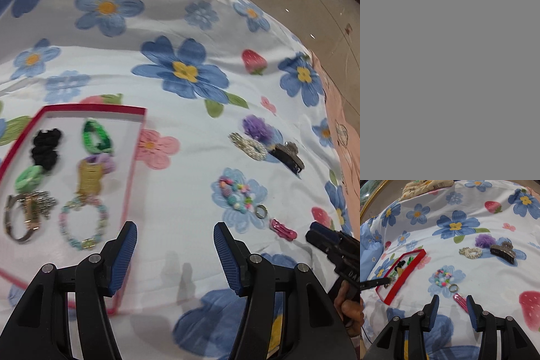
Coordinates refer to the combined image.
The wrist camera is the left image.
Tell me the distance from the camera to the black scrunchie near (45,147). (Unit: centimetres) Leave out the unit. 19
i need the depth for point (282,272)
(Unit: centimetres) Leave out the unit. 6
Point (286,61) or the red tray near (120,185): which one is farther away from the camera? point (286,61)
